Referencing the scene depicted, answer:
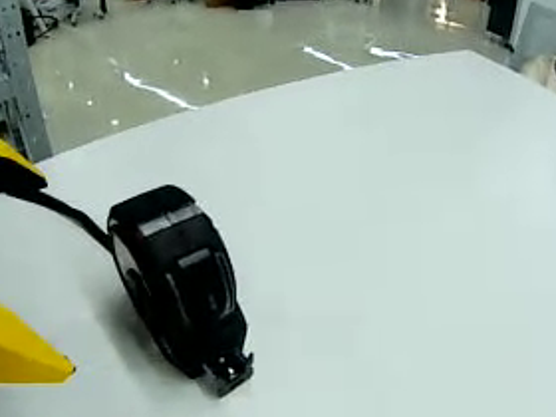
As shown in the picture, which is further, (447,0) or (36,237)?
(447,0)

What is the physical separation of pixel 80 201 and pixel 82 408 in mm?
192

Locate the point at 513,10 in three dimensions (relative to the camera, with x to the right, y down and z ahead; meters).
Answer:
(3.191, -2.590, 4.454)

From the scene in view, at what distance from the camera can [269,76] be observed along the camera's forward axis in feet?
9.095

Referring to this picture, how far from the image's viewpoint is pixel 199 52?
10.068 feet

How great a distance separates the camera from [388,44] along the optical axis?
362.8 cm

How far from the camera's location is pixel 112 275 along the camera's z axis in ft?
0.890

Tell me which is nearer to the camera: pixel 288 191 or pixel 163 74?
pixel 288 191

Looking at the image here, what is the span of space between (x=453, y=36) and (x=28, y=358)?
202.79 inches

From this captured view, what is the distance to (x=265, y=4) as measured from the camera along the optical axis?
4382mm

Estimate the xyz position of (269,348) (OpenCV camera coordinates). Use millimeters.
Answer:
(-4, 82, 239)

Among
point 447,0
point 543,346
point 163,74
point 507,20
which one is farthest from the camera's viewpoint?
point 447,0

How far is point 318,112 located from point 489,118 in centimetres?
27.5

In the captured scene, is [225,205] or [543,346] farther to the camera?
[225,205]

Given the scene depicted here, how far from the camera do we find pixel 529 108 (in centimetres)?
63.3

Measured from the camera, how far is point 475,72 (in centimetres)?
73.5

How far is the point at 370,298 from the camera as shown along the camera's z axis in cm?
27.6

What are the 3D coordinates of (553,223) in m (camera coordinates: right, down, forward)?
(0.292, 0.008, 0.373)

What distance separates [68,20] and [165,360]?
458.4 centimetres

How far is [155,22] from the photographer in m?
3.719

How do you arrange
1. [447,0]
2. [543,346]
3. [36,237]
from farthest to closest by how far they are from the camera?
[447,0], [36,237], [543,346]

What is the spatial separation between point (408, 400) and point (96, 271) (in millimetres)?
223

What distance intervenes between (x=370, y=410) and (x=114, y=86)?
275.3cm
